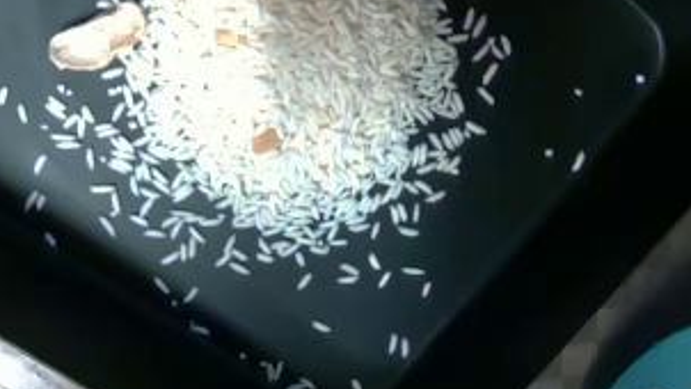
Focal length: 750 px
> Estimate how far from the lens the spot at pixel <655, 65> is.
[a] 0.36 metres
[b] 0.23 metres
b
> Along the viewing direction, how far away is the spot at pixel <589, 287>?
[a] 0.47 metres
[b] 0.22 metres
b
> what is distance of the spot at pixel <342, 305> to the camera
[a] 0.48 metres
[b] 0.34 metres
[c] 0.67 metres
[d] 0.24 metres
d
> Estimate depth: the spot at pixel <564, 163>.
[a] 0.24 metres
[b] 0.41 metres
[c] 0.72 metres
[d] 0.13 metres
a
